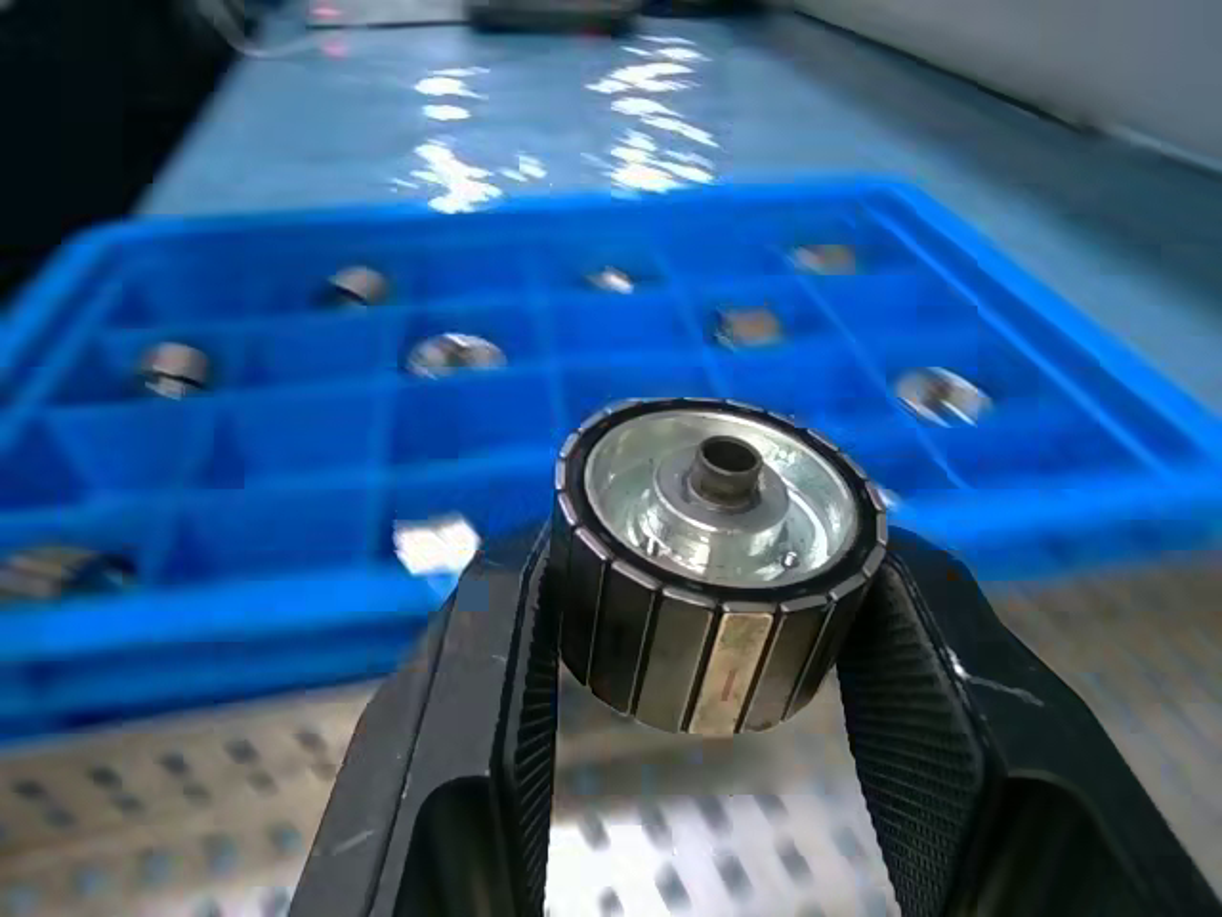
the metal roller near (718, 535) width across (millimetres) = 33
direct distance the blue tray near (1093, 428)–the metal roller near (718, 535) (millimetres) = 205
front-most of the blue tray, the metal roller near (718, 535) = metal roller
